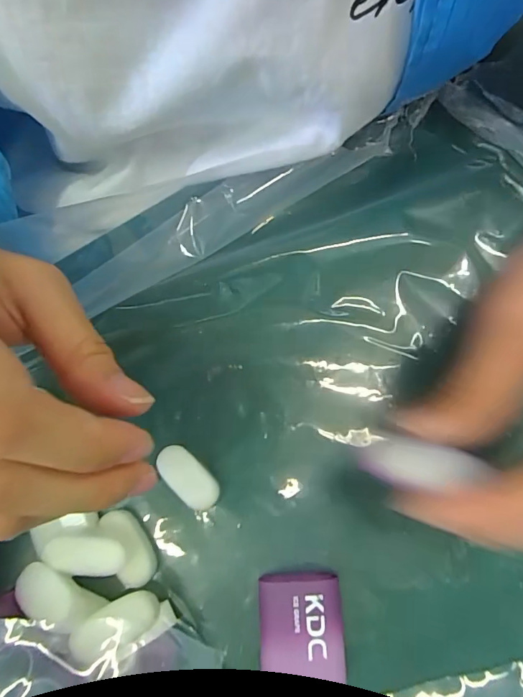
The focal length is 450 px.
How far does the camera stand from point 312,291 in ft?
0.749

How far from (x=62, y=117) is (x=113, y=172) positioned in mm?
63

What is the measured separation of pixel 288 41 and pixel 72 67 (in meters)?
0.089

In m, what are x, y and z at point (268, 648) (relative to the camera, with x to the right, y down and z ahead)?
(0.003, 0.123, 0.183)

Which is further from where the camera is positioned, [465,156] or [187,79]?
[465,156]

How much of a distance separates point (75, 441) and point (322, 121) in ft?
0.587

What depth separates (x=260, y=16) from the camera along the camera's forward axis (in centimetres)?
16.2

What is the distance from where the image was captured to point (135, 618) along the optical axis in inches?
6.90

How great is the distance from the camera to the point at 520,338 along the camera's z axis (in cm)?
14.5

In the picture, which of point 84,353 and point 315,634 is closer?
point 84,353

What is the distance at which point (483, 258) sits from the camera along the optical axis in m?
0.244

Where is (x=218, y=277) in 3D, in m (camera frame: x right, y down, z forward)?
(-0.022, -0.038, 0.235)

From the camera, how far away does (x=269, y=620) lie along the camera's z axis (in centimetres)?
18.6

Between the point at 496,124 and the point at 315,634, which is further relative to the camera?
the point at 496,124

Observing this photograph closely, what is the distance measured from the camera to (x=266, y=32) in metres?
0.166

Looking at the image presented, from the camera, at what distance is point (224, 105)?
0.202 meters

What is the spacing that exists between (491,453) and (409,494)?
3.1cm

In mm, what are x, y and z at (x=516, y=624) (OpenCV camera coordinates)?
(110, 119, 193)

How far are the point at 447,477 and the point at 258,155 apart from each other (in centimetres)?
18.3

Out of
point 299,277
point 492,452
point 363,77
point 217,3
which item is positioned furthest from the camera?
point 299,277

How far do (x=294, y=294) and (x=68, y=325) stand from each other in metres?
0.117

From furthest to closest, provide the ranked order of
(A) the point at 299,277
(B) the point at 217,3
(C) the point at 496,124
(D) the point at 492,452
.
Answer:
(C) the point at 496,124, (A) the point at 299,277, (B) the point at 217,3, (D) the point at 492,452

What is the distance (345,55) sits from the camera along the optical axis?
17.3 cm
